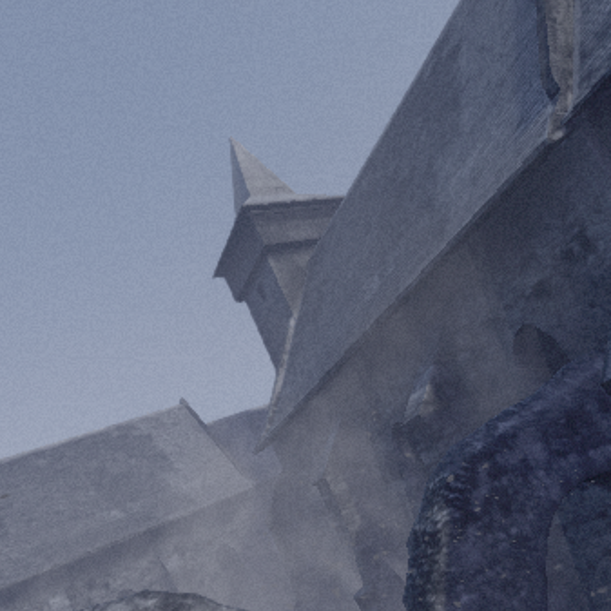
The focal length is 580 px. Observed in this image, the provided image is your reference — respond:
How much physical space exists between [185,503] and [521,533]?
20.8m

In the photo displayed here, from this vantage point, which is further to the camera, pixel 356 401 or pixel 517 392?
pixel 356 401

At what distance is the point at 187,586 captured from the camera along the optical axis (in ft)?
71.0

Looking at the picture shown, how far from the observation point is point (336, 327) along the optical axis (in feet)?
50.2

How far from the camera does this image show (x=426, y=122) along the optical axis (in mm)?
13955

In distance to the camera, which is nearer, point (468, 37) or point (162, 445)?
point (468, 37)

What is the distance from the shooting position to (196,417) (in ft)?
98.2

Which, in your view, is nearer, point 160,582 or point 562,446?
point 562,446

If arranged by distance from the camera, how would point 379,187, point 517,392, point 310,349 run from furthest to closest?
point 310,349 > point 379,187 > point 517,392

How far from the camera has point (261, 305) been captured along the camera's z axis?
22.9m

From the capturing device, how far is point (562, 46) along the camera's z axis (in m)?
9.13

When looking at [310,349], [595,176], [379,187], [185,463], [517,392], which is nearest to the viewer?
[595,176]

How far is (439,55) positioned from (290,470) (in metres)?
12.0

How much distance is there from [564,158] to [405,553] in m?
9.37

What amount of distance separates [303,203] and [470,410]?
1407 centimetres

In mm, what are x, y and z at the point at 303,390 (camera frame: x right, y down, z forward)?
(-24, 2473, 16116)

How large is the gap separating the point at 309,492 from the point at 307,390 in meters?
3.94

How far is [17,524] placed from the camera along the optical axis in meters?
23.1

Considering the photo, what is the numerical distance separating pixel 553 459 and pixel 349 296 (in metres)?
8.87

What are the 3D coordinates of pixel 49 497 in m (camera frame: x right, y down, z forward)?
(-11.06, 8.44, 24.62)

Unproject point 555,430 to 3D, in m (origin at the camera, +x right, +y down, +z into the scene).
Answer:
(3.16, 1.59, 7.01)

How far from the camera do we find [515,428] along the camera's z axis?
6.85 meters

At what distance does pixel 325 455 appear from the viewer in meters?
14.1
